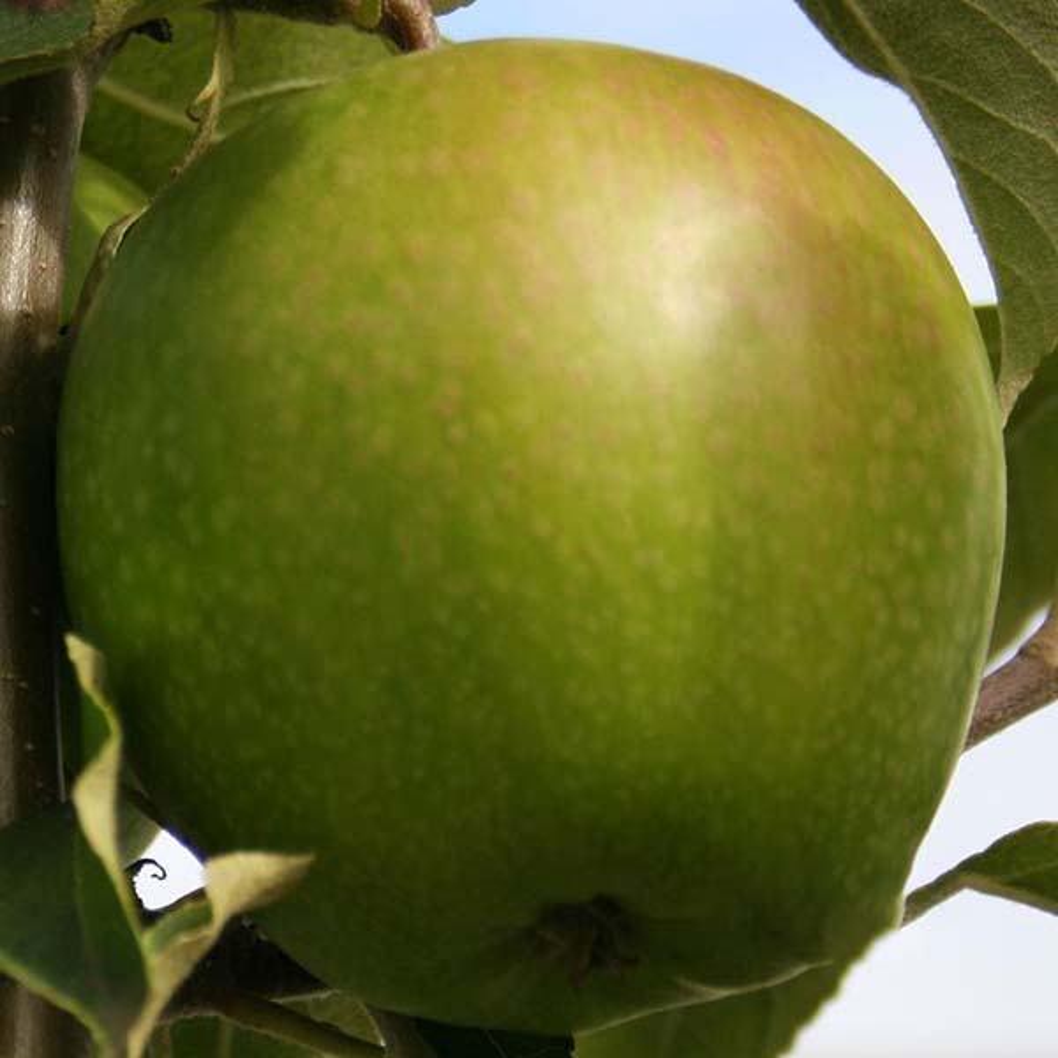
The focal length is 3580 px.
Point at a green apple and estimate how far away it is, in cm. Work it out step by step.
Location: (540, 528)
Endpoints: (364, 76), (723, 993)
Span in the image = sqrt((723 - 364)**2 + (993 - 76)**2) = 985 px
Physical span ~ 8.0 cm
Depth = focal length * physical span / span in the image = 3580 * 8.0 / 985 = 29.1 cm
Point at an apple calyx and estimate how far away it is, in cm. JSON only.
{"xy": [588, 938], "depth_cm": 30.4}
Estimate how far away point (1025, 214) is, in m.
0.35
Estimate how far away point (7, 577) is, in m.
0.31
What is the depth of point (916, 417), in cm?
29.9
